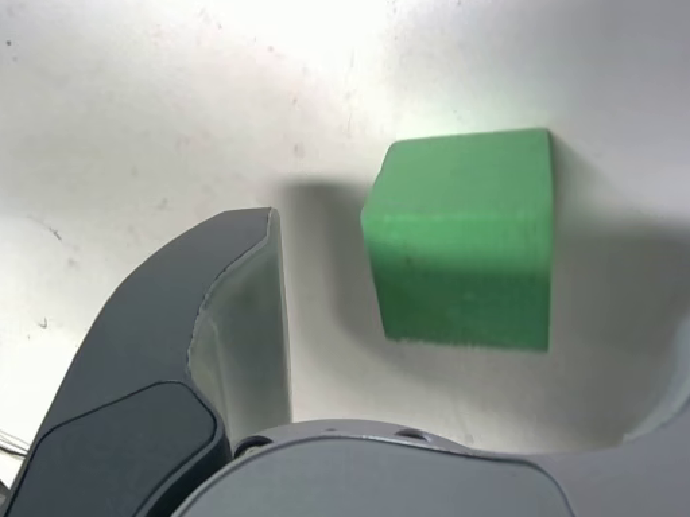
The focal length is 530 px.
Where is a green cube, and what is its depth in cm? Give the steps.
Location: (464, 237)
Opposite edges: (363, 236), (553, 241)
Span in pixels = sqrt((553 - 363)^2 + (241 - 236)^2) = 190 px
True span ≈ 3.5 cm
Depth = focal length * true span / span in pixels = 530 * 3.5 / 190 = 9.8 cm
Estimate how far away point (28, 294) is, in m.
0.267
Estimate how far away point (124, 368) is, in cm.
7.9
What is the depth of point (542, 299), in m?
0.103
